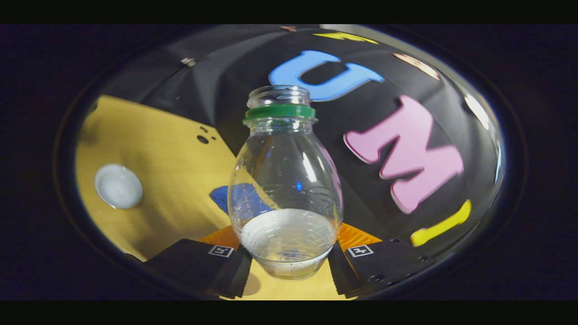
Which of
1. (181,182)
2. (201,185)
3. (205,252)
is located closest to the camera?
(205,252)

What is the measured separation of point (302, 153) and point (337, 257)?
76mm

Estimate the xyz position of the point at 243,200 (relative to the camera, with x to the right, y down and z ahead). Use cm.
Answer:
(-2.4, 2.0, 7.1)

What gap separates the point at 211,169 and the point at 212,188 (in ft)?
0.221

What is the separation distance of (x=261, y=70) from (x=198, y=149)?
32.7 cm

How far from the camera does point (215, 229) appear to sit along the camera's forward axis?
212 millimetres

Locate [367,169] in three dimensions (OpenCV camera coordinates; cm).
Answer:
(20.6, 1.0, 34.4)

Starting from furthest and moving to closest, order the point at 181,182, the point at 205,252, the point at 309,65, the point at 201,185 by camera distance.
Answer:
the point at 309,65 → the point at 201,185 → the point at 181,182 → the point at 205,252

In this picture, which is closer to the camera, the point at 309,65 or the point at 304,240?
the point at 304,240

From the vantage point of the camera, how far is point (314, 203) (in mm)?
69

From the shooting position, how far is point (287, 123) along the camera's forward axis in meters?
0.068

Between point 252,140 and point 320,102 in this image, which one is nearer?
point 252,140

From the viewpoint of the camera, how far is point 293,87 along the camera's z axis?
65mm

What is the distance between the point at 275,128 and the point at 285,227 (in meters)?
0.057

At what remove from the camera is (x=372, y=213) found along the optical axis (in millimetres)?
351

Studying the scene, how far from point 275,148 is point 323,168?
2.7 cm

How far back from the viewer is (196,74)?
1.063 ft

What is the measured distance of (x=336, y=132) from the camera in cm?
35.6

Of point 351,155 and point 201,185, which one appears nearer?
point 201,185

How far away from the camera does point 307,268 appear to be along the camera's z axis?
0.255 ft

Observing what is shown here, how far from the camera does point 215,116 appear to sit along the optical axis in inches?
17.04

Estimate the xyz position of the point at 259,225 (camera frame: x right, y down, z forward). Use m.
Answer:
(-0.016, 0.035, 0.069)

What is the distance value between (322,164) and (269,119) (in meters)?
0.037
